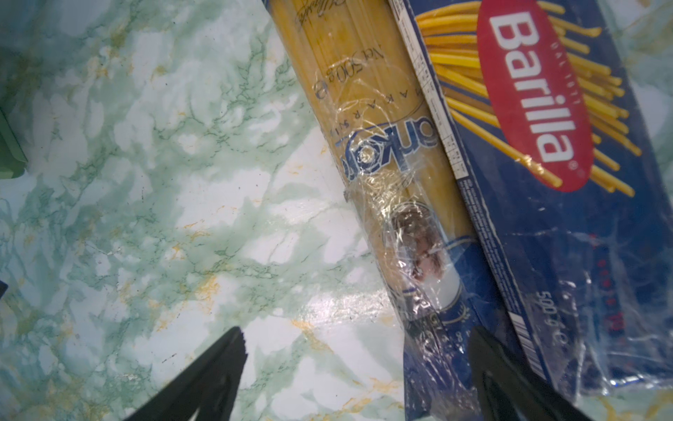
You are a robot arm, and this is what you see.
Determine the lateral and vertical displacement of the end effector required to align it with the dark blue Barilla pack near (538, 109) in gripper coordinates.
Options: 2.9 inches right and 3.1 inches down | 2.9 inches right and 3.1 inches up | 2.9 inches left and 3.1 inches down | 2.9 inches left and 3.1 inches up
2.9 inches right and 3.1 inches up
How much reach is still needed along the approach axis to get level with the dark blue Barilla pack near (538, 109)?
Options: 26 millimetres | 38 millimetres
38 millimetres
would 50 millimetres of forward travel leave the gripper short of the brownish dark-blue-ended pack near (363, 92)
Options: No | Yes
Yes
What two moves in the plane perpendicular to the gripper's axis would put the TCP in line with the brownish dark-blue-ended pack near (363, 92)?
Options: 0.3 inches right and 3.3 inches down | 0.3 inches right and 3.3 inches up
0.3 inches right and 3.3 inches up
